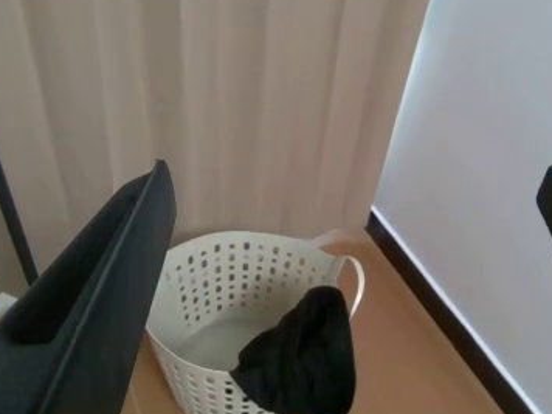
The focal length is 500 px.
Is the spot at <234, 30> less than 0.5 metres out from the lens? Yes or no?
No.

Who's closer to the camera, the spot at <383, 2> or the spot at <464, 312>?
The spot at <383, 2>.

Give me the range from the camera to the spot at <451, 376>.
1.32 metres, roughly.

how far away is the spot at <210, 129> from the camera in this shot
Maybe 1.20 metres.

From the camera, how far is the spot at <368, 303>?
Maybe 1.49 metres.

